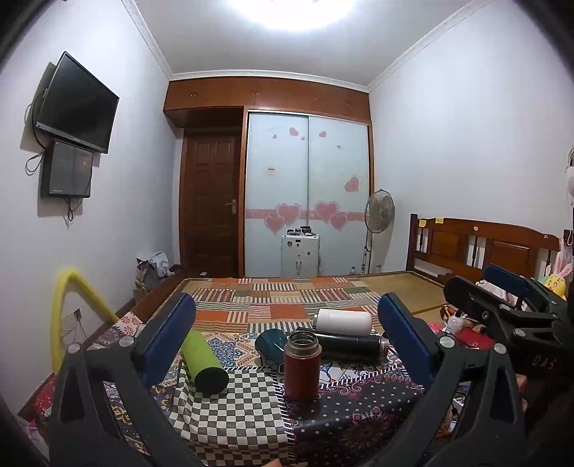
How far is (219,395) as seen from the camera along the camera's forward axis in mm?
298

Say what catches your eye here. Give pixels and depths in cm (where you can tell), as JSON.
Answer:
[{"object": "dark teal cup", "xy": [271, 345], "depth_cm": 39.6}, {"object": "white cup", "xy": [342, 320], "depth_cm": 47.2}, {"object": "red cup", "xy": [302, 366], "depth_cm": 28.4}, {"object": "black cup", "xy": [341, 346], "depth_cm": 40.2}, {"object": "green cup", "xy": [203, 361], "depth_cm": 31.6}, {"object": "table", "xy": [229, 423]}]

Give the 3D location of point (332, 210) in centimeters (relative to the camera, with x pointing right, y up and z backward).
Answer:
(50.3, 23.4, -246.1)

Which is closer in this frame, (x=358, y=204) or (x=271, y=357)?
(x=271, y=357)

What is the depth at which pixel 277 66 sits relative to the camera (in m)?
2.027

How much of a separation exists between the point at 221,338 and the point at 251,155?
2128 millimetres

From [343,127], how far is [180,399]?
9.045 feet

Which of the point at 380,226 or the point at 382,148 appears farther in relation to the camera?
the point at 382,148

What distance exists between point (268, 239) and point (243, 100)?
1630 mm

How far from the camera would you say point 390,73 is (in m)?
1.791

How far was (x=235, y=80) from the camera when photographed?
6.955ft

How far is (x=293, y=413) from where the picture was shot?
0.264 meters

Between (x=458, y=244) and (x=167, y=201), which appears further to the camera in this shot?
(x=167, y=201)

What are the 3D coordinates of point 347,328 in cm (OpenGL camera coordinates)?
(13.6, -22.3, -45.8)

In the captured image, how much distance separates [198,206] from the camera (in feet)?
9.261

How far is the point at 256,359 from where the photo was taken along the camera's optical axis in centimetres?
42.8

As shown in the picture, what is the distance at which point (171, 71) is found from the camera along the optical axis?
1.841 meters

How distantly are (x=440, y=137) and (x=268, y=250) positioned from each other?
2027mm
